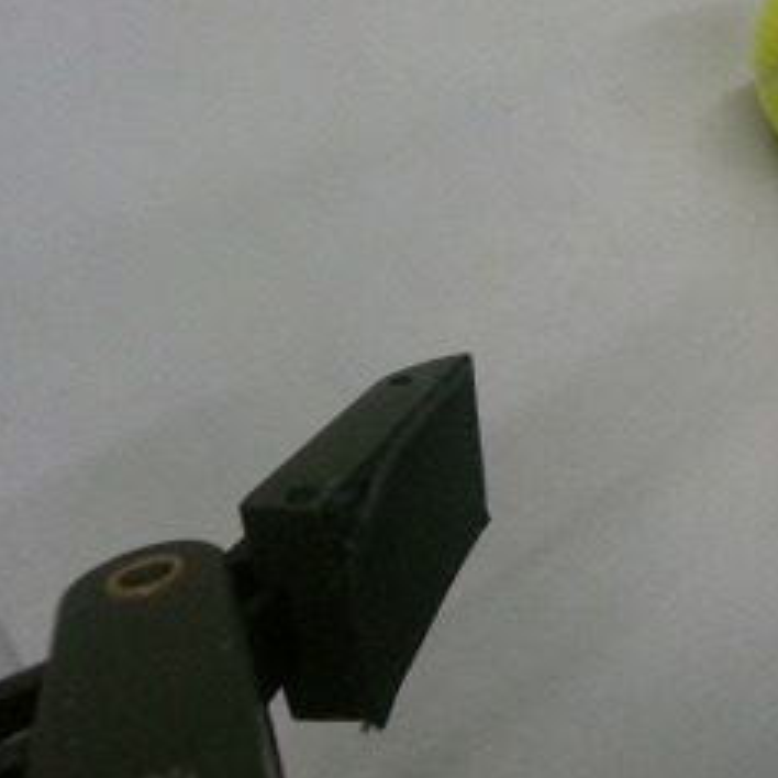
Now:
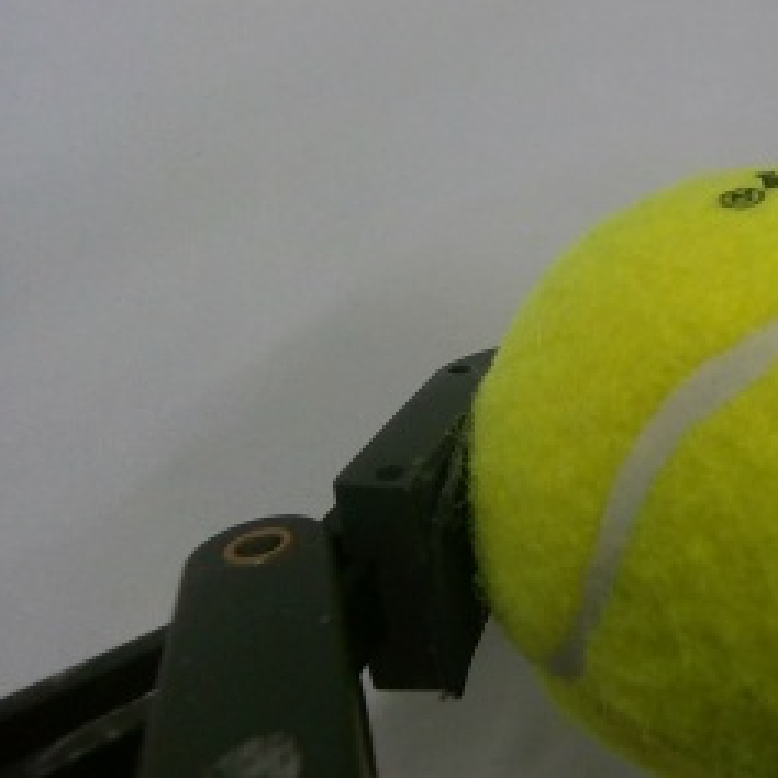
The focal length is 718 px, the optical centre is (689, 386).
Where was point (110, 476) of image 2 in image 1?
[525, 33]
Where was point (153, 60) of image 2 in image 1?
out of view
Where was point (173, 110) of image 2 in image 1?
out of view
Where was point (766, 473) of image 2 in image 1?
out of view
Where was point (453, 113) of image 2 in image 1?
out of view
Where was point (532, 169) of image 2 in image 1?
out of view
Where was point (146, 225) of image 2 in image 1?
out of view
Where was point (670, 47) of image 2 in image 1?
out of view
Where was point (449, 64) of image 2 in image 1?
out of view
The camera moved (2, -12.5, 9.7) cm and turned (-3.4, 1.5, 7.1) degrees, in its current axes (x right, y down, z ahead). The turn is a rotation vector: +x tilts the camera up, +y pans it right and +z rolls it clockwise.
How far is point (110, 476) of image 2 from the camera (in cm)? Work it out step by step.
In image 1: (525, 33)
Lens distortion: small
With the camera's turn undone = (525, 33) rotated by (3.4, -1.5, -7.1) degrees = (453, 1)
Disparity in y = 1 − 476 = -475 px
Pixels from centre = 1 − 386 = -385 px
Depth = (focal length × move down − pixels from centre × move ahead) / disparity = (718 × (-12.5) − (-385) × 9.7) / (-475) = (-8975 − (-3734.5)) / (-475) = -5240.5 / (-475) = 11.0 cm
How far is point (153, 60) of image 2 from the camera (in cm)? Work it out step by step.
In image 1: out of view, so can't triangulate
Depth by eye ≈ 13.4 cm
